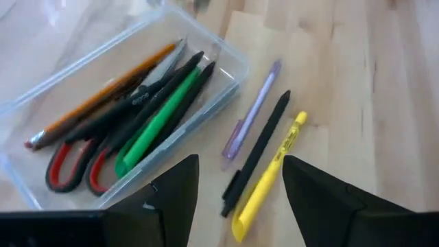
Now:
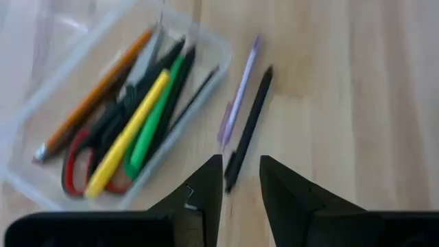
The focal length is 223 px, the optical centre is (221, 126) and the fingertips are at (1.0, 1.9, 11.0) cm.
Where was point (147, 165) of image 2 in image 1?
[141, 166]
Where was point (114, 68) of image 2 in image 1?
[131, 72]
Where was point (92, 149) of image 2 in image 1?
[87, 144]
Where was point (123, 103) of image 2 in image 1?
[132, 101]
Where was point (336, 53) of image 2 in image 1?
[357, 88]
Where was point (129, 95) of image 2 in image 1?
[140, 95]
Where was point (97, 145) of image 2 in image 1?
[94, 140]
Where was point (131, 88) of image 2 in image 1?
[144, 87]
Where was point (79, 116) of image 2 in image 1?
[85, 108]
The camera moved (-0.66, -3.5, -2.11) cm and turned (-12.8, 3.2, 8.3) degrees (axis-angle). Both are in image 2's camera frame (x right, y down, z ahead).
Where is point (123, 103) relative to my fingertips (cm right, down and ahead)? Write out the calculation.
In image 1: (132, 101)
Lens distortion: small
Corrected for the turn = (132, 101) rotated by (12.8, -3.2, -8.3) degrees = (106, 63)
Parallax in y = 63 - 103 = -40 px
Pixels from centre = 63 - 126 = -63 px
Depth = (focal length * move down - pixels from centre * move ahead) / parallax = (223 * (-3.5) - (-63) * (-2.11)) / (-40) = (-780.5 - 132.93) / (-40) = -913.43 / (-40) = 22.8 cm
Right of the camera = (x - centre x) * depth / focal length = (123 - 221) * 22.8 / 223 = -10.0 cm
Down from the camera = (y - centre y) * depth / focal length = (103 - 126) * 22.8 / 223 = -2.4 cm
Offset = (right, down, depth) - fingertips = (-10.0, -2.4, 22.8) - (1.0, 1.9, 11.0) = (-11.0, -4.3, 11.8) cm
Between the fingers? no
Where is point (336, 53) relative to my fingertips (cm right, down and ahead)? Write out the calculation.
In image 1: (357, 88)
Lens distortion: small
Corrected for the turn = (357, 88) rotated by (12.8, -3.2, -8.3) degrees = (339, 16)
Parallax in y = 16 - 53 = -37 px
Pixels from centre = 16 - 126 = -110 px
Depth = (focal length * move down - pixels from centre * move ahead) / parallax = (223 * (-3.5) - (-110) * (-2.11)) / (-37) = (-780.5 - 232.1) / (-37) = -1012.6 / (-37) = 27.4 cm
Right of the camera = (x - centre x) * depth / focal length = (336 - 221) * 27.4 / 223 = 14.1 cm
Down from the camera = (y - centre y) * depth / focal length = (53 - 126) * 27.4 / 223 = -9.0 cm
Offset = (right, down, depth) - fingertips = (14.1, -9.0, 27.4) - (1.0, 1.9, 11.0) = (13.1, -10.9, 16.4) cm
Between the fingers? no
